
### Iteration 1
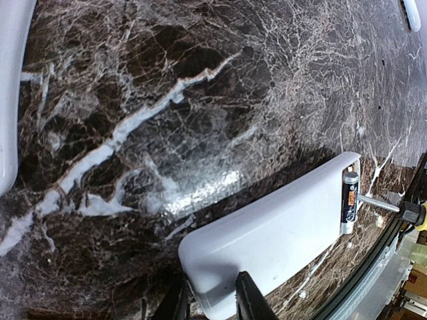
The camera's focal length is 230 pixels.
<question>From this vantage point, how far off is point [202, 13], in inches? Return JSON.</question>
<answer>{"result_in": 3.3}</answer>

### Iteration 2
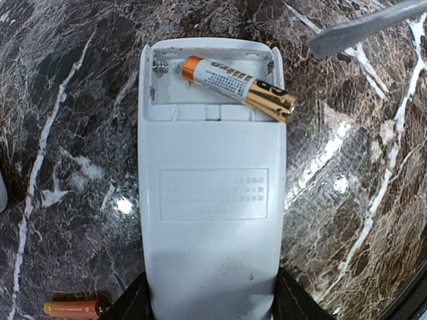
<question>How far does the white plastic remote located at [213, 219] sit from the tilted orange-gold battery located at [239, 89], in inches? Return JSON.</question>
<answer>{"result_in": 1.8}</answer>
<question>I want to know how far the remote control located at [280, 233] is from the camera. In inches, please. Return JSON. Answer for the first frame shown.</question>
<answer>{"result_in": 3.9}</answer>
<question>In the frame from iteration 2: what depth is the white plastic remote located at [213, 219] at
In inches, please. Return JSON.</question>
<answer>{"result_in": 3.1}</answer>

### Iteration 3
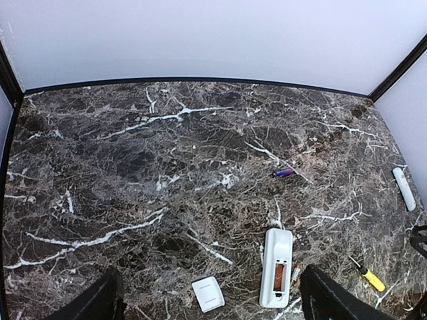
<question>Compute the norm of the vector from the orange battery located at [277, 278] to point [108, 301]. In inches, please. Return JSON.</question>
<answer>{"result_in": 12.4}</answer>
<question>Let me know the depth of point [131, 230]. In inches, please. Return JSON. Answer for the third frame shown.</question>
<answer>{"result_in": 12.5}</answer>
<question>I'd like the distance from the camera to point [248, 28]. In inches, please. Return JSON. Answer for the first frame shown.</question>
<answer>{"result_in": 3.8}</answer>
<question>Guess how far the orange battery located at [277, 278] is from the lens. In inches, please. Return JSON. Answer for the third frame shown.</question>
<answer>{"result_in": 12.6}</answer>
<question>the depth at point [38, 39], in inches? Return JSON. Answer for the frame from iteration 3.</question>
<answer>{"result_in": 12.2}</answer>
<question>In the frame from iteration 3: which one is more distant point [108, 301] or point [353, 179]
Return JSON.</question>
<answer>{"result": "point [353, 179]"}</answer>
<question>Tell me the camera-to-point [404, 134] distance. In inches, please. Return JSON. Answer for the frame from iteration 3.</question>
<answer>{"result_in": 25.9}</answer>
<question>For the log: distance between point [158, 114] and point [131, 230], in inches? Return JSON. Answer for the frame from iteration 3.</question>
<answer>{"result_in": 8.7}</answer>
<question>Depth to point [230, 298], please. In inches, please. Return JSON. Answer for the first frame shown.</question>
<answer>{"result_in": 3.7}</answer>
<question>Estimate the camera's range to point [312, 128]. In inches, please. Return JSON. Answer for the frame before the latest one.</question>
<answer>{"result_in": 3.7}</answer>
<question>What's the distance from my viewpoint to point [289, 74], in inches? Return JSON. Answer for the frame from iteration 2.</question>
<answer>{"result_in": 3.7}</answer>
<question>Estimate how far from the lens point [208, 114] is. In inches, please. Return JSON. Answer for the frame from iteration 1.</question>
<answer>{"result_in": 3.7}</answer>
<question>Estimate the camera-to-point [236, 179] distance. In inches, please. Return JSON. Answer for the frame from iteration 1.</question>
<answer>{"result_in": 4.1}</answer>
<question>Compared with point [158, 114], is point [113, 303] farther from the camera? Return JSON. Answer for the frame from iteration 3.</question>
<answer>{"result": false}</answer>
